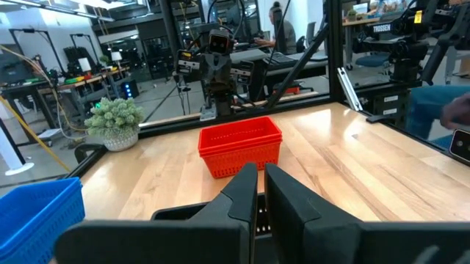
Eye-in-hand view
**Question:** How far forward must the end effector still travel before its fingertips draw level with the blue basket at 38,223? Report lengths in cm.
**Answer:** Approximately 14.3 cm.

**Question:** How far forward must the end effector still travel before its fingertips draw level with the red basket at 240,142? Report lengths in cm.
**Answer:** Approximately 29.7 cm.

**Question:** Could you tell me how far to the left or right the blue basket at 38,223 is from the fingers? Report lengths in cm.
**Answer:** Close to 26.1 cm to the left.

